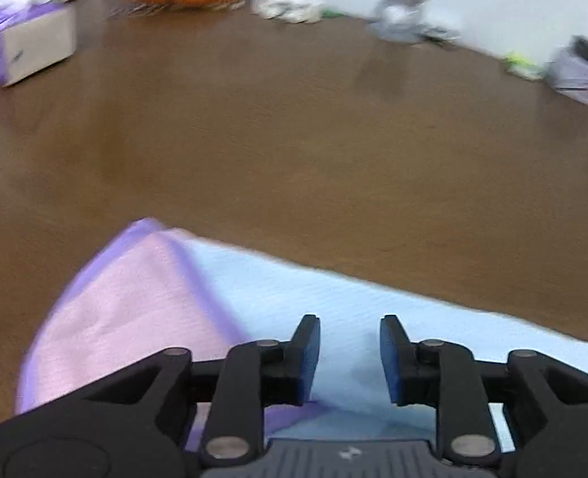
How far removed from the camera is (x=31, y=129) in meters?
0.323

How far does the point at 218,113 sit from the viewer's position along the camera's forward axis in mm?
361

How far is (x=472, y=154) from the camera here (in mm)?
363

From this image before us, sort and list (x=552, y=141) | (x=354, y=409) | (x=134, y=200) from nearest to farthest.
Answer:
(x=354, y=409) < (x=134, y=200) < (x=552, y=141)

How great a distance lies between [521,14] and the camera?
54.7cm

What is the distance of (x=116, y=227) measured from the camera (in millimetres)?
255

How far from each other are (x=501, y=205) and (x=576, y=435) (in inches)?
11.56

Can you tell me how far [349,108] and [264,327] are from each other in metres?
0.261

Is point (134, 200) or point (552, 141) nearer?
point (134, 200)

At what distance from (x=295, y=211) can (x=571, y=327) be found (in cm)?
20.4

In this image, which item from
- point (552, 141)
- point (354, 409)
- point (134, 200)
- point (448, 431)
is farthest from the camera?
point (552, 141)

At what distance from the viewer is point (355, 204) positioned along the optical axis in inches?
11.57

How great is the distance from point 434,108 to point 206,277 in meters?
0.317

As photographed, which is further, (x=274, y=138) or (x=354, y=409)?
(x=274, y=138)

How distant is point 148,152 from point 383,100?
24.3 centimetres

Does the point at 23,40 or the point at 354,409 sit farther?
the point at 23,40

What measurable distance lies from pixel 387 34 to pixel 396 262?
1.509ft

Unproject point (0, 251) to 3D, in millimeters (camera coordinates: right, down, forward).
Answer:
(-196, 11, 228)

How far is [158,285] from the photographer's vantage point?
223mm

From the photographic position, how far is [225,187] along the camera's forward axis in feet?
0.960

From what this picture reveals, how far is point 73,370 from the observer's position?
0.181 metres

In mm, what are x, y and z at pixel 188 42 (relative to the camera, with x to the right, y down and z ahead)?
(-141, -243, 479)

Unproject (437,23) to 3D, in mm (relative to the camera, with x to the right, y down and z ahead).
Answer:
(227, -356, 598)
